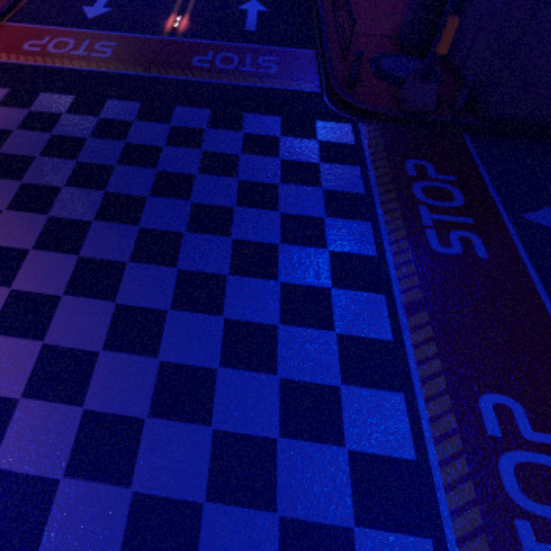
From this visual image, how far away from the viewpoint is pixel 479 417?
8185mm

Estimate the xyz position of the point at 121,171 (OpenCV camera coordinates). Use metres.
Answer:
(-3.39, -2.29, 10.41)

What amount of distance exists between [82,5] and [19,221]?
1123cm

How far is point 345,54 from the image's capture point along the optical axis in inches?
595

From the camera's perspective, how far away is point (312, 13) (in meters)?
17.5

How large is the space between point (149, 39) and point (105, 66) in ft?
7.39

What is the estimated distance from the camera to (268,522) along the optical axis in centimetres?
674

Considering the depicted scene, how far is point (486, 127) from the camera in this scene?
1338 centimetres

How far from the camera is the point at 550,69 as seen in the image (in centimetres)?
1233

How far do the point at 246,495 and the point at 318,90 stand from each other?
10.7 meters

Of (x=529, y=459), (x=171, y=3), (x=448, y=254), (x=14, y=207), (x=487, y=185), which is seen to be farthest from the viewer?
(x=171, y=3)

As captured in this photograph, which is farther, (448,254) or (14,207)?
(448,254)

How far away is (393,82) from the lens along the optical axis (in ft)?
46.4

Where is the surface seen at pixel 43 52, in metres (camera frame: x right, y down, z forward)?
(-6.99, -6.72, 13.37)

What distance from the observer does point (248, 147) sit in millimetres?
11609

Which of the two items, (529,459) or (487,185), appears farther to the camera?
(487,185)

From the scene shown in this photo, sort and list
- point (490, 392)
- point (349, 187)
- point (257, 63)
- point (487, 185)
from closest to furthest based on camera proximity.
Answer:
point (490, 392), point (349, 187), point (487, 185), point (257, 63)

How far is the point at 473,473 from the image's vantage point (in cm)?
764

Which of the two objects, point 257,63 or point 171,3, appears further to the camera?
point 171,3

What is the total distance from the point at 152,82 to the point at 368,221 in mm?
7181

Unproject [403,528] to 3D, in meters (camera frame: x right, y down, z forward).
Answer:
(1.44, 2.95, 7.03)

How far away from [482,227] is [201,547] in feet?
26.0

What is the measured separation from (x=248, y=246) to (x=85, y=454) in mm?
4512
